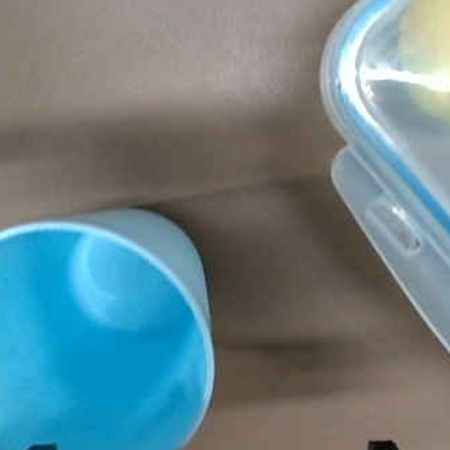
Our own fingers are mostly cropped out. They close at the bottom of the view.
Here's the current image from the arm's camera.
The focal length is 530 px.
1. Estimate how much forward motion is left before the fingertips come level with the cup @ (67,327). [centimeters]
4.7
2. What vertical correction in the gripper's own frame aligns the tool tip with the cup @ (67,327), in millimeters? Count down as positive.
-27
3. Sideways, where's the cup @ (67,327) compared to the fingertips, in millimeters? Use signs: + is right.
-61
